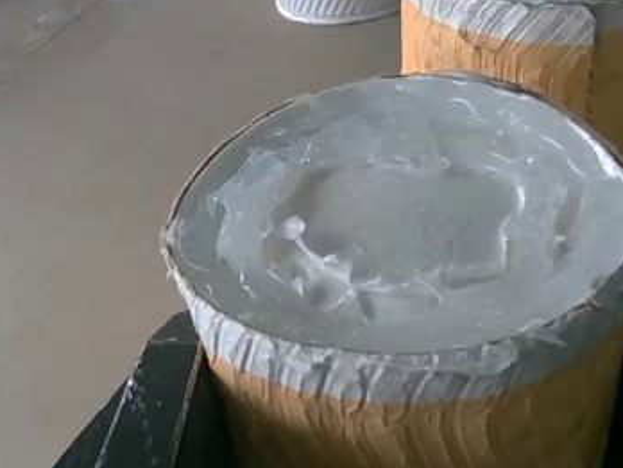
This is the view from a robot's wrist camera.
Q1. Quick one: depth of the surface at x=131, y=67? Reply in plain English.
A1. Depth: 33 centimetres.

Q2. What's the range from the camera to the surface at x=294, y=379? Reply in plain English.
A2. Its depth is about 6 centimetres.

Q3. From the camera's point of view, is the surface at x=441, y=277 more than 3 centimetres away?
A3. Yes.

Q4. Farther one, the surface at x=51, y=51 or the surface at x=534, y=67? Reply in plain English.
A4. The surface at x=51, y=51 is deeper.

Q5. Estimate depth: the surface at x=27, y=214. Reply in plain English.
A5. I'd estimate 25 centimetres.

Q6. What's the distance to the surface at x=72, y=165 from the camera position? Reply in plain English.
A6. It's about 27 centimetres away.

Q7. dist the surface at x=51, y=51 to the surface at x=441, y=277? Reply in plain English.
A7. ~34 centimetres

